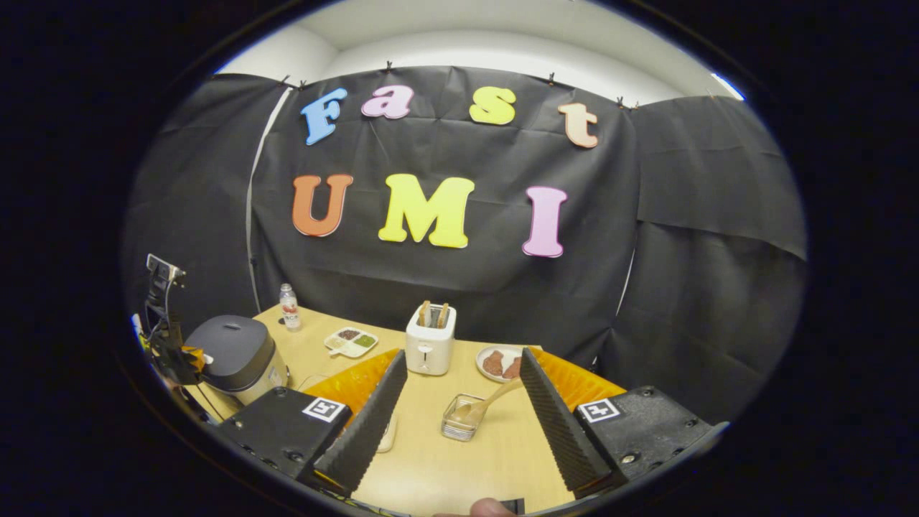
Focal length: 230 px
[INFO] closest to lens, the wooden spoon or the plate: the wooden spoon
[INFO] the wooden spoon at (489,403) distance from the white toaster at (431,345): 24.5 cm
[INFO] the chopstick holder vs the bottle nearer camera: the chopstick holder
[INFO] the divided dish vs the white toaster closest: the white toaster
